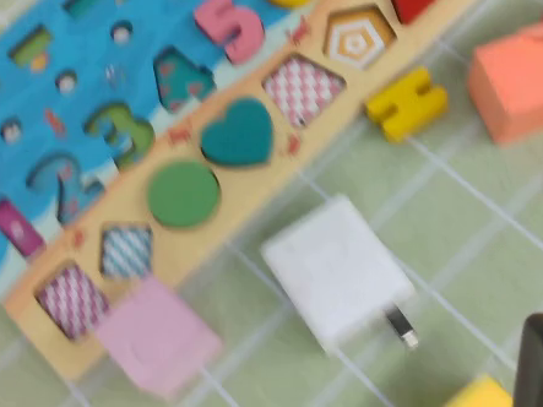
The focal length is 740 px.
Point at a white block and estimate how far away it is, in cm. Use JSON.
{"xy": [336, 273], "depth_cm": 31.6}
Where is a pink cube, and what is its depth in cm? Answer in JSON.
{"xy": [156, 337], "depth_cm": 31.1}
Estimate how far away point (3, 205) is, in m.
0.386
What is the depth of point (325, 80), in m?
0.378
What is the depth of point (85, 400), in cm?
34.4
